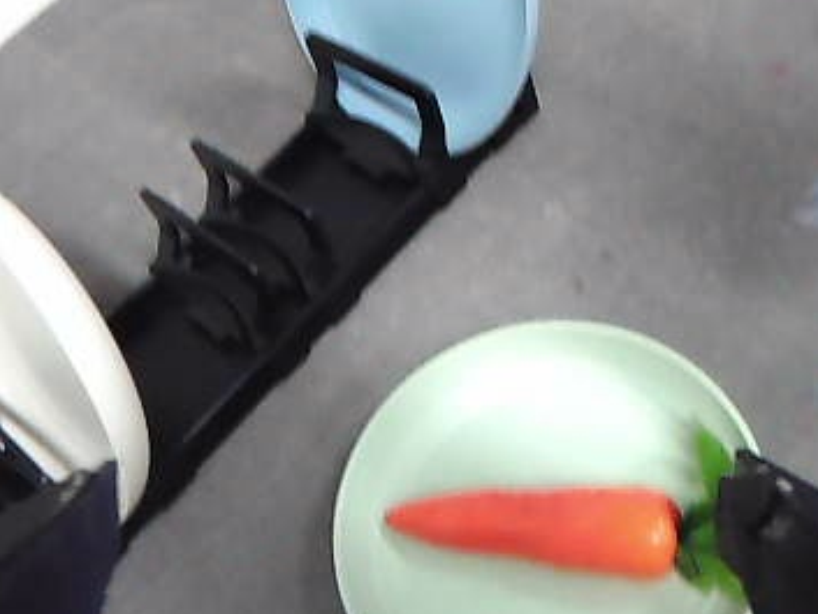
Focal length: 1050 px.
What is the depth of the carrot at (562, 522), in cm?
49.2
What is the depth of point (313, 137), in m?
0.66
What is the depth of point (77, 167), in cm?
71.7
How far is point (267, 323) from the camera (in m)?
0.58
